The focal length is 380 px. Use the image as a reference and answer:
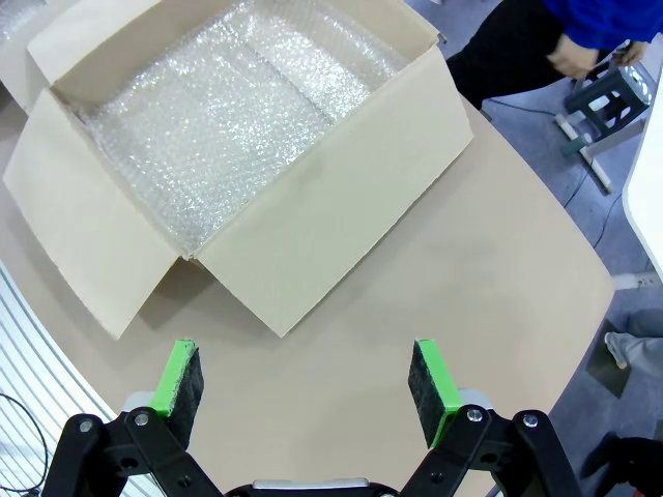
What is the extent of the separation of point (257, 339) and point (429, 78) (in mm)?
340

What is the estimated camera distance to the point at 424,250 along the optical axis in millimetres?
430

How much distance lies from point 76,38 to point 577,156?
204.4 cm

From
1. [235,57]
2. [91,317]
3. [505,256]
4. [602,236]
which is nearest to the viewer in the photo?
[91,317]

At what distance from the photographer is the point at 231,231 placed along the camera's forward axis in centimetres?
30.5

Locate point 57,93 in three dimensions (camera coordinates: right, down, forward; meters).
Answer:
(-0.304, -0.180, 0.307)

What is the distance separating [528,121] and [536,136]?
0.080 meters

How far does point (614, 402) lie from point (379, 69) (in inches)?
79.20

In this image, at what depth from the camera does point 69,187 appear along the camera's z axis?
0.286 meters

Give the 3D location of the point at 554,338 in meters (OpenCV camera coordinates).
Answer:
(0.309, 0.114, 0.450)

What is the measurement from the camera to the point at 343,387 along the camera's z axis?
394 millimetres

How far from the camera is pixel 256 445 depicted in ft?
1.215

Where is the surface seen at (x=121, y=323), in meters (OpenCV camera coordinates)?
(-0.192, 0.061, 0.302)

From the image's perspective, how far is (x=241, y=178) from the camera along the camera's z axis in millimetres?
397

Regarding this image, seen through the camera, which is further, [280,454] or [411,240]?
[411,240]

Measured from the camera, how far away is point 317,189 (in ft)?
1.103

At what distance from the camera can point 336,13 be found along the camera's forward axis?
15.74 inches

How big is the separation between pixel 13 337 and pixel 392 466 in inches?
19.22

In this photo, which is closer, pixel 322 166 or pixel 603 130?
pixel 322 166

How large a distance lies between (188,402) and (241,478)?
0.322m

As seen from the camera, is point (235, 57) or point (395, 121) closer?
point (395, 121)

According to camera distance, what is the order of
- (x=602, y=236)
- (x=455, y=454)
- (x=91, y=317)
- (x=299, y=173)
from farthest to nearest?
(x=602, y=236), (x=91, y=317), (x=299, y=173), (x=455, y=454)

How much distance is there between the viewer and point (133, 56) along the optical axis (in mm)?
364
